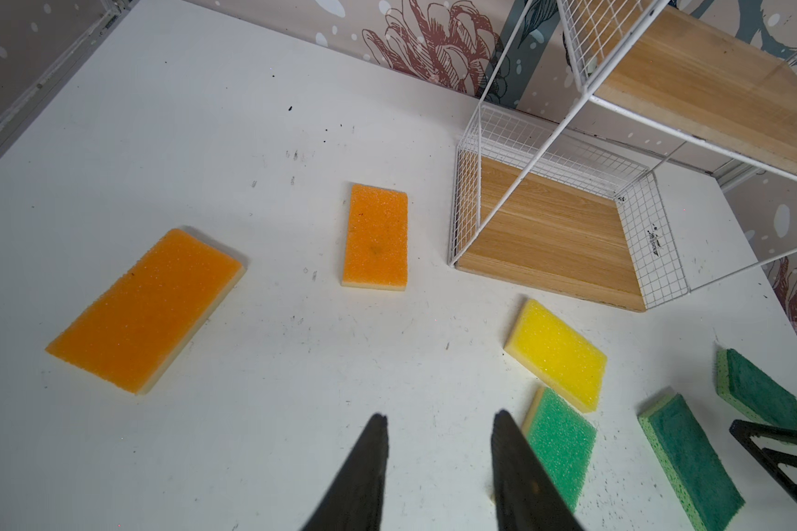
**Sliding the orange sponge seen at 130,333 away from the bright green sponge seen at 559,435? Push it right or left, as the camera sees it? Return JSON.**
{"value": "left"}

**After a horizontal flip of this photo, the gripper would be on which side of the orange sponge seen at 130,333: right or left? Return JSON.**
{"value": "left"}

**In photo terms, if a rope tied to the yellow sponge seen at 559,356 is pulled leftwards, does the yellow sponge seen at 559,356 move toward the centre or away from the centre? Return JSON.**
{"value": "toward the centre"}

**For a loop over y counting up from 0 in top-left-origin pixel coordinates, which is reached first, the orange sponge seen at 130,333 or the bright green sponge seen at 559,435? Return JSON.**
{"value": "the orange sponge"}

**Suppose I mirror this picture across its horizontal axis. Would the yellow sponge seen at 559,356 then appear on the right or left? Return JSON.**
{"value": "right"}

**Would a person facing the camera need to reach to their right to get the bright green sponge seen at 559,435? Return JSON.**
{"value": "no"}

